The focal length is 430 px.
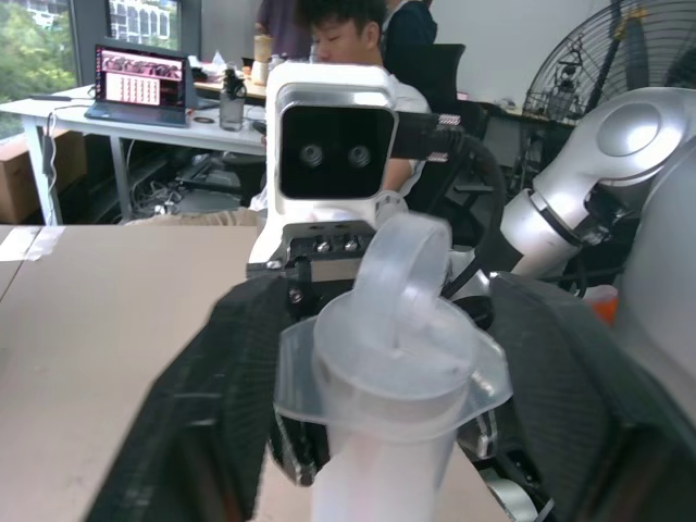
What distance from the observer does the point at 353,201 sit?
17.2 cm

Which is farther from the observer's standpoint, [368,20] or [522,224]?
[368,20]

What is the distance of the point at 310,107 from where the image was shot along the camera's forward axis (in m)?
0.145

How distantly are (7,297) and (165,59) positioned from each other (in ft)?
3.725

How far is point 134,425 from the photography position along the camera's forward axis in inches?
2.41

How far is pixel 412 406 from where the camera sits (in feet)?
0.286

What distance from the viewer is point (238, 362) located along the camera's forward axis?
67 millimetres

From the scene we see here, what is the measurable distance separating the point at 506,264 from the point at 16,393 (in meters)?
0.382

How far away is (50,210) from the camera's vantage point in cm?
122.7

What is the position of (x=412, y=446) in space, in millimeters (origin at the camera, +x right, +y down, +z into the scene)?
(14, 42, 97)

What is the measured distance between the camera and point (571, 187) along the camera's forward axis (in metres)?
0.298

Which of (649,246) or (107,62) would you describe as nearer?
(649,246)

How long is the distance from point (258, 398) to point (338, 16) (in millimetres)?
1002

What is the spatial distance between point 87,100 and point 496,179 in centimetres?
146.9

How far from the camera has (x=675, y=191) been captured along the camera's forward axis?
236 mm

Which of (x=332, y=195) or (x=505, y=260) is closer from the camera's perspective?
(x=332, y=195)

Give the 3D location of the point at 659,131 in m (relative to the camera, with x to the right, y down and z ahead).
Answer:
(0.186, -0.079, 0.257)

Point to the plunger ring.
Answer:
(404, 275)
